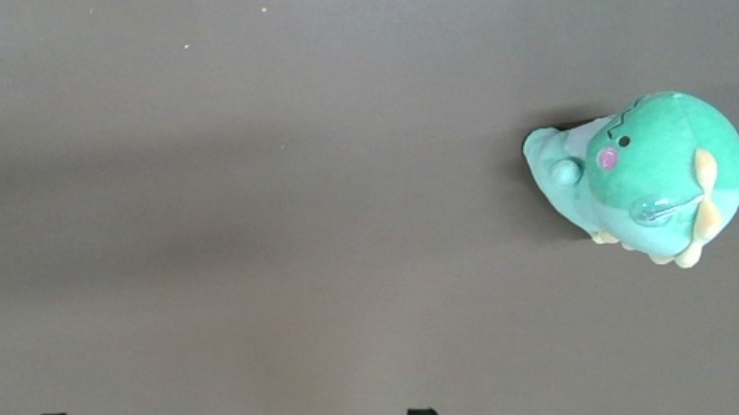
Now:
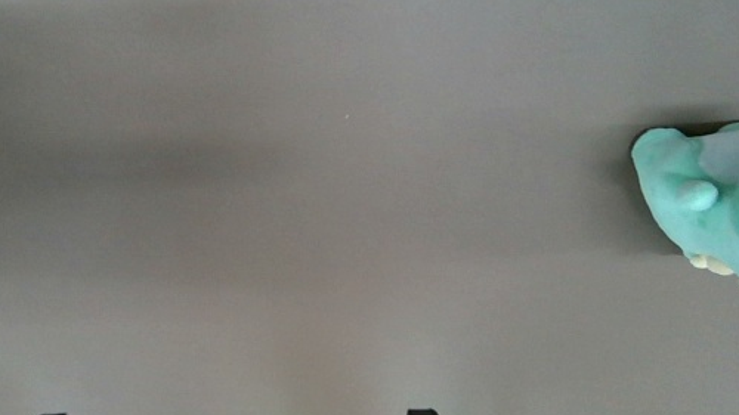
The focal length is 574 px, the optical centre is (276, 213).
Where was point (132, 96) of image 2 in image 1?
[106, 149]
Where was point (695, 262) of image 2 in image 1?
[596, 238]
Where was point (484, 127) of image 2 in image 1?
[396, 144]
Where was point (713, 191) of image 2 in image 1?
[571, 165]
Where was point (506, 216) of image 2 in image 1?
[430, 219]
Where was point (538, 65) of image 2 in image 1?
[430, 89]
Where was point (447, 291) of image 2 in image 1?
[393, 293]
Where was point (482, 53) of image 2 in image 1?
[382, 84]
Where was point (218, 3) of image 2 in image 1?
[167, 68]
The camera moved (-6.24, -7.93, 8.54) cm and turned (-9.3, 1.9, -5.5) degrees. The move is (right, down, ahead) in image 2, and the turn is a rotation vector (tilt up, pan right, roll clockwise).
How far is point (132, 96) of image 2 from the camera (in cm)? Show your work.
Same point in image 1: (106, 149)
Lens distortion: small
Corrected for the turn = (106, 149) rotated by (9.3, -1.9, 5.5) degrees = (91, 33)
Shift in y = 33 - 96 = -63 px
Pixels from centre = 33 - 213 = -180 px
Depth = (focal length * move down - pixels from centre * move ahead) / shift = (574 * (-7.93) - (-180) * 8.54) / (-63) = (-4551.82 - (-1537.2)) / (-63) = -3014.62 / (-63) = 47.9 cm
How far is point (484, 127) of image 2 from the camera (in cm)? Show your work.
Same point in image 1: (396, 144)
Lens distortion: small
Corrected for the turn = (396, 144) rotated by (9.3, -1.9, 5.5) degrees = (390, 59)
Shift in x = 390 - 484 = -94 px
Pixels from centre = 390 - 276 = 114 px
Depth = (focal length * move right - pixels from centre * move ahead) / shift = (574 * (-6.24) - 114 * 8.54) / (-94) = (-3581.76 - 973.56) / (-94) = -4555.32 / (-94) = 48.5 cm
